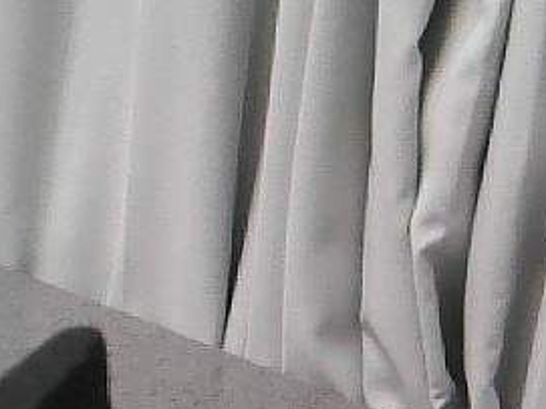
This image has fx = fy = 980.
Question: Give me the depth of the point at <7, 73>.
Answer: 83.6 centimeters

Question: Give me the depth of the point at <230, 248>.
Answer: 76.3 centimeters

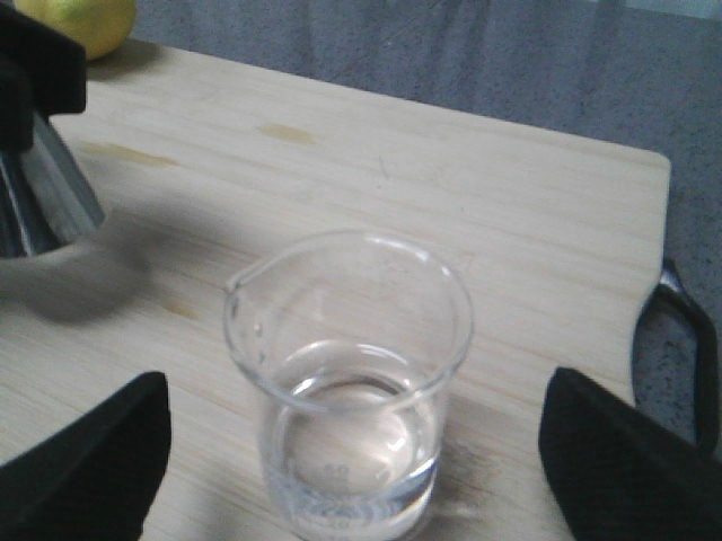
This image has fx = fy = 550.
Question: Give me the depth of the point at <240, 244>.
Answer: 22.4 centimeters

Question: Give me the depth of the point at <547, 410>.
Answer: 11.5 centimeters

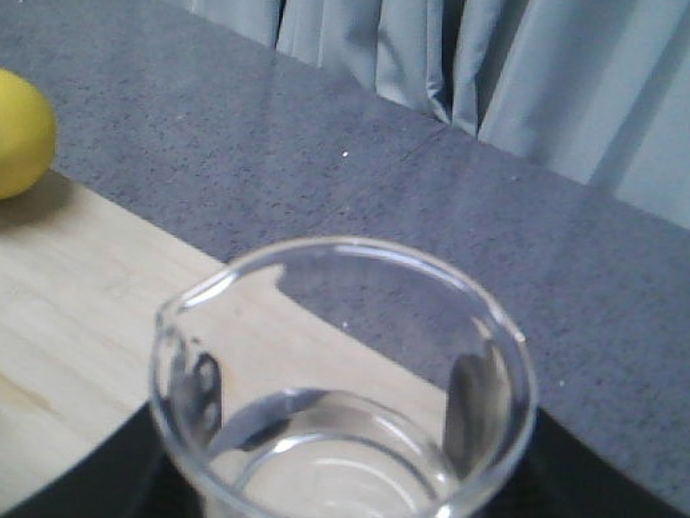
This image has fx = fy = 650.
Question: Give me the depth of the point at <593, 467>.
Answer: 8.2 centimeters

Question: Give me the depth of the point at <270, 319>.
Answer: 11.1 centimeters

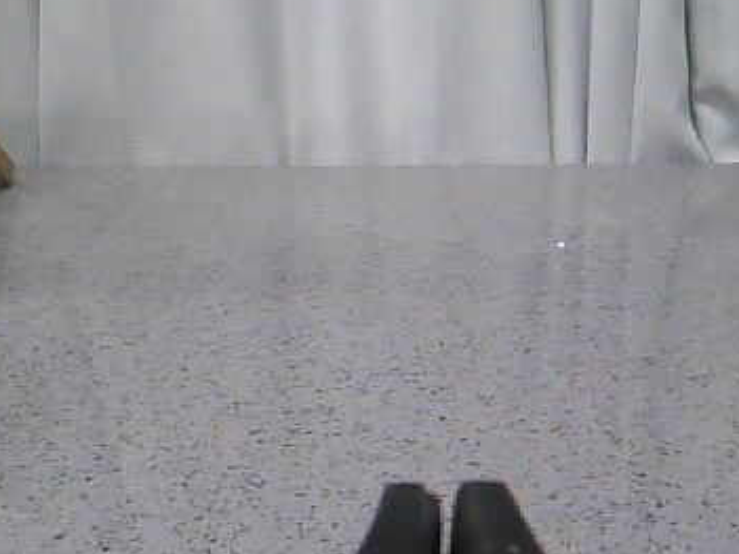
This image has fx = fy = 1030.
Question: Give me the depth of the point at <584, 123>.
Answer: 77.0 centimeters

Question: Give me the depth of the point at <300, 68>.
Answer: 78.0 centimeters

